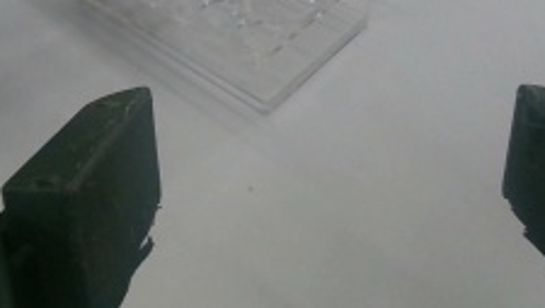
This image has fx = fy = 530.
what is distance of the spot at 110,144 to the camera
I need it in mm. It's about 83 mm away.
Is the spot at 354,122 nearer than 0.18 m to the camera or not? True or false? false
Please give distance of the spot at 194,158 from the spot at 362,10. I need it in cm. Somewhere around 12.3 cm.
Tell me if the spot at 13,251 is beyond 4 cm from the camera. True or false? true
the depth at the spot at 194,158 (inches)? Close to 9.1 in.
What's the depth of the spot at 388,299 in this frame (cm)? Maybe 18.6 cm.
